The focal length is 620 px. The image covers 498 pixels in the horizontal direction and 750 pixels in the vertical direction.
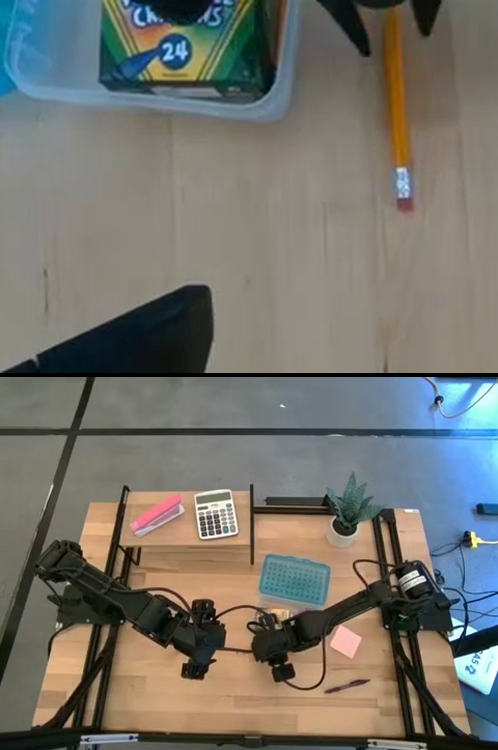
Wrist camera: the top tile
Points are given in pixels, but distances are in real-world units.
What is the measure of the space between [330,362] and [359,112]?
11.8cm

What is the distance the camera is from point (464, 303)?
26.5 cm

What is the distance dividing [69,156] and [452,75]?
195 mm

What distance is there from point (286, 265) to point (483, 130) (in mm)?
112

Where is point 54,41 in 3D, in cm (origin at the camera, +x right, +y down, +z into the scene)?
(-9.3, -7.2, 33.5)

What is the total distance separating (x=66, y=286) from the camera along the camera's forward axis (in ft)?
1.056

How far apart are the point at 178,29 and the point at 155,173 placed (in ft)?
0.238

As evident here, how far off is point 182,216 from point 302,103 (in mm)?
80

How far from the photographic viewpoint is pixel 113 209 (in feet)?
1.057

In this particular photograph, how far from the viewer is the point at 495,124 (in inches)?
10.85

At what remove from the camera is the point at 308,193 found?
0.969 ft

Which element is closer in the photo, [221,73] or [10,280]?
[221,73]

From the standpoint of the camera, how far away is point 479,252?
26.7cm

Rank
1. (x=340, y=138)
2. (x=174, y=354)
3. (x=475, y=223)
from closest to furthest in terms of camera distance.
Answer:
(x=174, y=354)
(x=475, y=223)
(x=340, y=138)

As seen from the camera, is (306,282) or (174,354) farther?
(306,282)

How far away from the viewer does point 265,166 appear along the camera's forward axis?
304 mm

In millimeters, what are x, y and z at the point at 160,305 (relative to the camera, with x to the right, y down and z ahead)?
(-13, 19, 100)

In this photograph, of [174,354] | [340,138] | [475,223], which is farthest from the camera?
[340,138]

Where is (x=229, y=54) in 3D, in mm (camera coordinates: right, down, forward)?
(-7, -58, 281)

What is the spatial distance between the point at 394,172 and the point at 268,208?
0.062 metres

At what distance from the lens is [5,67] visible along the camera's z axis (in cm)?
34.2

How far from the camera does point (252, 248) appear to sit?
0.298 metres

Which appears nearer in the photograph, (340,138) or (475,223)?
(475,223)
